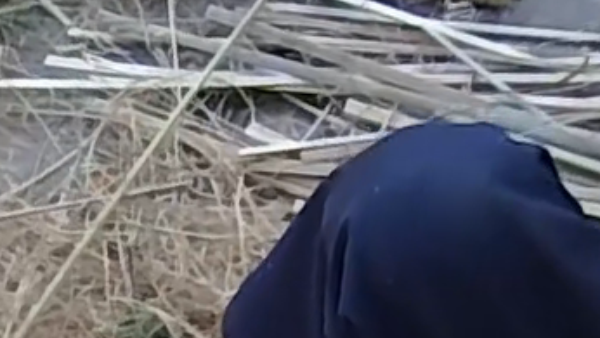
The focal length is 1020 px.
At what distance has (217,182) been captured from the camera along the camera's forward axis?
1.135 meters

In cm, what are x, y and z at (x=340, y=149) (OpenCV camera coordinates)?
(4.5, -2.1, 118.3)

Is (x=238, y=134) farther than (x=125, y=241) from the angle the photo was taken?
Yes

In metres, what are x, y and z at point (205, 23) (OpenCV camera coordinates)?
(-0.122, -0.187, 1.322)

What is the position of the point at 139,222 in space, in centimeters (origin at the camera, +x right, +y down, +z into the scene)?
(-17.4, 5.8, 110.0)

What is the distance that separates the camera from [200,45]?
1.308m

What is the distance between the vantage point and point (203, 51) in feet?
4.282

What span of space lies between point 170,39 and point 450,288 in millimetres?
870

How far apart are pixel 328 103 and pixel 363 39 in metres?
0.122

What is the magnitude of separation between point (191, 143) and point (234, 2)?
0.246m

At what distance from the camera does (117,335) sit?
103.3cm

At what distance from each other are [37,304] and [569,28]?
2.497ft

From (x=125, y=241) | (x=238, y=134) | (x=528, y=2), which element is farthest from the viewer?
(x=528, y=2)

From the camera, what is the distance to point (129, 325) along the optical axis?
1.039m

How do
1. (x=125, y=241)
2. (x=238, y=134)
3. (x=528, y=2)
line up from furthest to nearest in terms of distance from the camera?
(x=528, y=2), (x=238, y=134), (x=125, y=241)

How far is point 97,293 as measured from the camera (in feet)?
3.470

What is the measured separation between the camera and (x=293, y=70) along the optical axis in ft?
4.164

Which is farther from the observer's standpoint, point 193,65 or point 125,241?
point 193,65

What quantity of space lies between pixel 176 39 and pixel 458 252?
869 mm

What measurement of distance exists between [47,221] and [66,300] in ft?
0.360

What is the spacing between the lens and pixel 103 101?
4.034 feet

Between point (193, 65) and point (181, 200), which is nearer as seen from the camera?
point (181, 200)

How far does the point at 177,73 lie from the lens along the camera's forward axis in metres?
1.258
